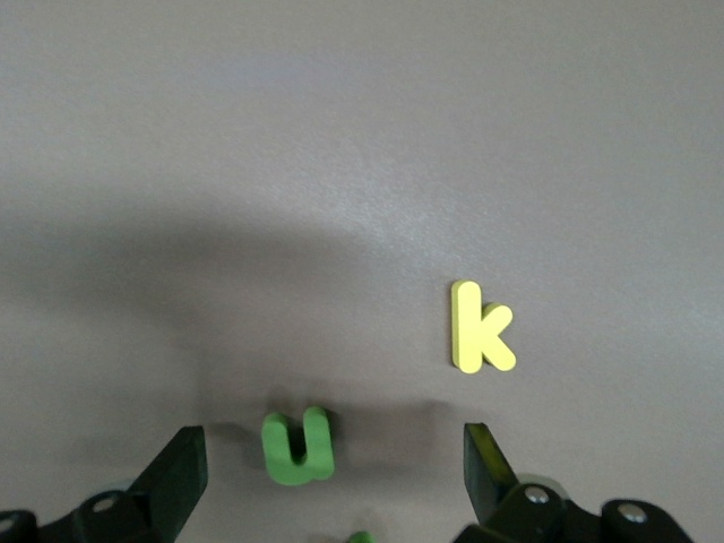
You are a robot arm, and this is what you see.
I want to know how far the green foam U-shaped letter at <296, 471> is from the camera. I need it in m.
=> 0.151 m
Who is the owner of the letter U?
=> The photo does not show who owns the letter U, so I cannot tell.
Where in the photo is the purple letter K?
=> The letter K is yellow, not purple.
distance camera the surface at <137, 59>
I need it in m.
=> 0.141 m
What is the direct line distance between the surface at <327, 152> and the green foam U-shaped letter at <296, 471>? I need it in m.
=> 0.111 m
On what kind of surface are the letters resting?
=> On a plain grey surface.
